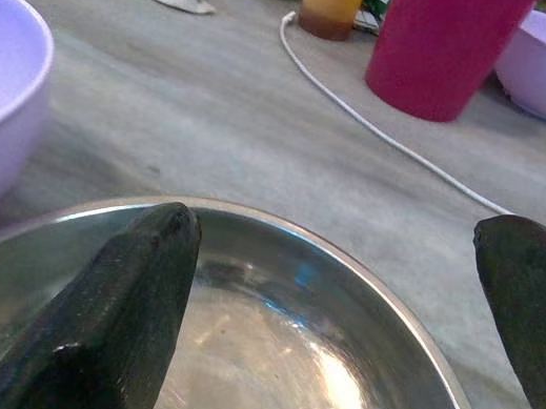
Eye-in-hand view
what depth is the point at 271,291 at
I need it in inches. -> 6.1 inches
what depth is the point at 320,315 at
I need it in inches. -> 5.9 inches
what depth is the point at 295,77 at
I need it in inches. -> 12.3 inches
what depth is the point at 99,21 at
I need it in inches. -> 11.8 inches
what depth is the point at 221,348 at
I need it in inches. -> 5.5 inches
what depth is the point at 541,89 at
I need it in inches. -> 13.7 inches
